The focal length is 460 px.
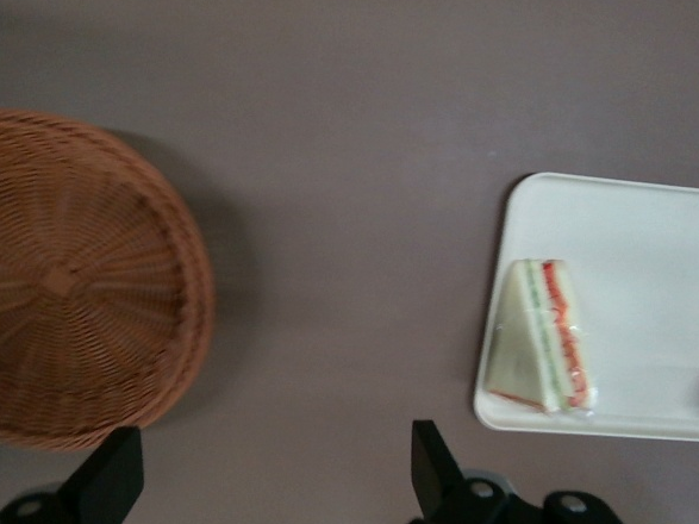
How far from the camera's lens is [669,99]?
0.428m

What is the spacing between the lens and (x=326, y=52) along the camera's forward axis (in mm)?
406

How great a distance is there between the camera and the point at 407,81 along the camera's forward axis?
1.358 ft

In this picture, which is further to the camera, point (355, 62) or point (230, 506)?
point (230, 506)

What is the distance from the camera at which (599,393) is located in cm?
48.2

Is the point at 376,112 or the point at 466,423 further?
the point at 466,423

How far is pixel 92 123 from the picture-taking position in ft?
1.330

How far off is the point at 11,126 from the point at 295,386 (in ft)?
1.078

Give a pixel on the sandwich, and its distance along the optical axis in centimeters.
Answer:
(541, 335), 40.0 centimeters

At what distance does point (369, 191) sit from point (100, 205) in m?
0.241

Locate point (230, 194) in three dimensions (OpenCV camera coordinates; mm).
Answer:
(-110, -62, 424)

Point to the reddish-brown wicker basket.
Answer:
(68, 275)

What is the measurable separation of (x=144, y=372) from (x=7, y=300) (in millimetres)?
139

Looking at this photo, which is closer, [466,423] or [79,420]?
[79,420]

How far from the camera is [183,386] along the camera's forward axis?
1.310 ft

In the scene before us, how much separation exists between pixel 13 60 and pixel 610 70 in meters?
0.524

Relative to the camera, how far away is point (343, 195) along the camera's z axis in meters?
0.431

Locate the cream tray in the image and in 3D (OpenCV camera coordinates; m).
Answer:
[651, 239], at (0.296, -0.022, 0.453)

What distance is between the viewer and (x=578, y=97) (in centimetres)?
42.4

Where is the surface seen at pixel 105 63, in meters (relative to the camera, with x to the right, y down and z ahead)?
(-0.211, -0.171, 0.397)
